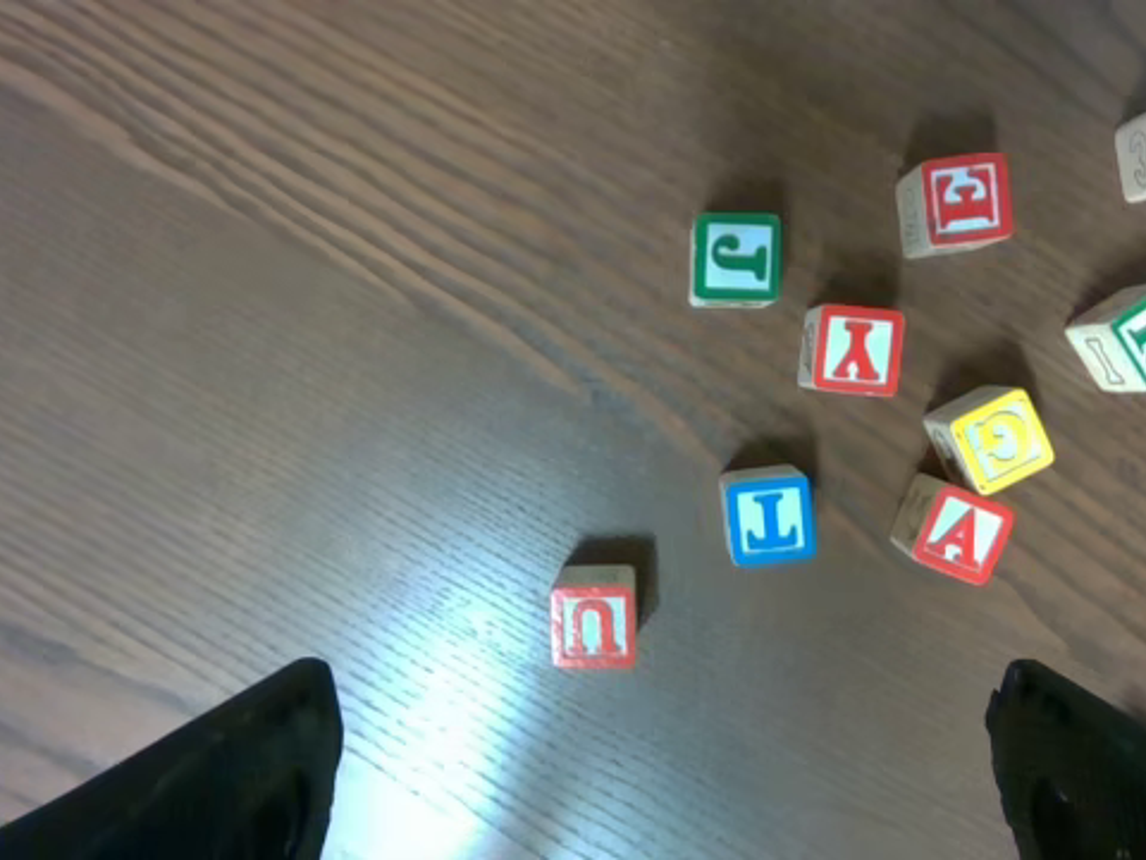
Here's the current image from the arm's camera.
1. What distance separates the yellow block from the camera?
28 cm
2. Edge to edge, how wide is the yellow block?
3 cm
